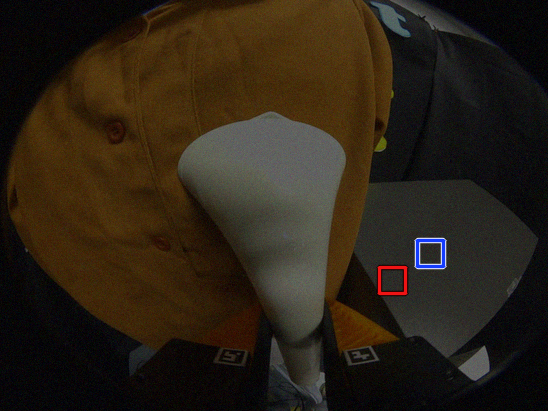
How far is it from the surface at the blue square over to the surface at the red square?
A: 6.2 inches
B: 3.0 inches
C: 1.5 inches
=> B: 3.0 inches
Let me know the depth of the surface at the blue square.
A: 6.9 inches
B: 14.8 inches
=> A: 6.9 inches
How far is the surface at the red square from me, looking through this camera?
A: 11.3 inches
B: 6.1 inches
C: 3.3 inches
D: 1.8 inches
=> B: 6.1 inches
